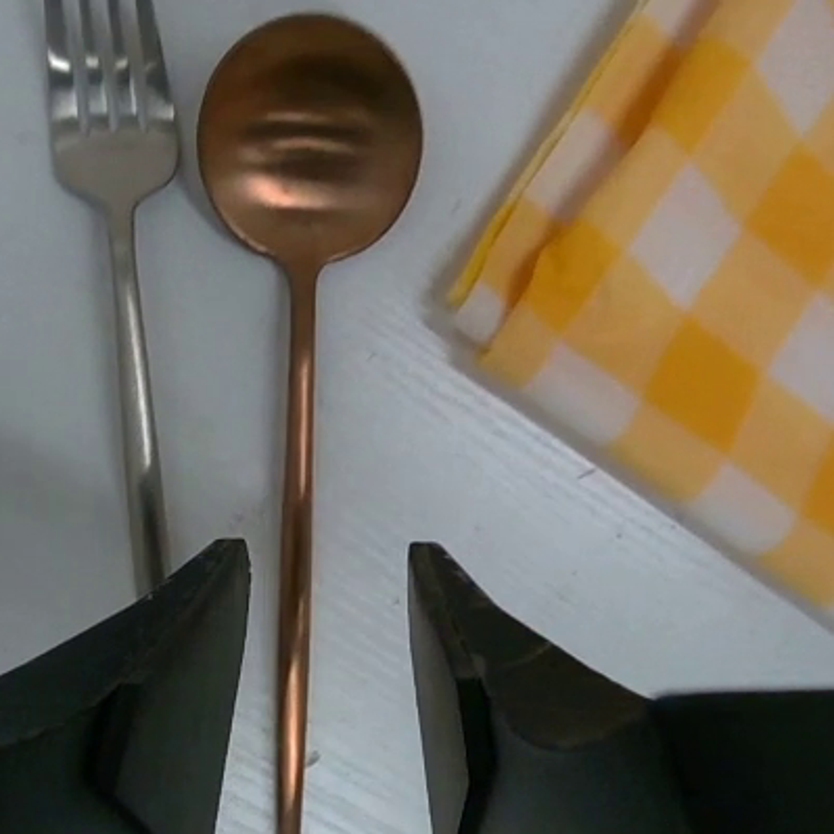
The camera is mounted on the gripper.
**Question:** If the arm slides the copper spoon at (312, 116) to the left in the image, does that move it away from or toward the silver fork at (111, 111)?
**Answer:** Toward

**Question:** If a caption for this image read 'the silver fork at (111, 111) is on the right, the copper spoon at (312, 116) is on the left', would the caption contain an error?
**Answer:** Yes

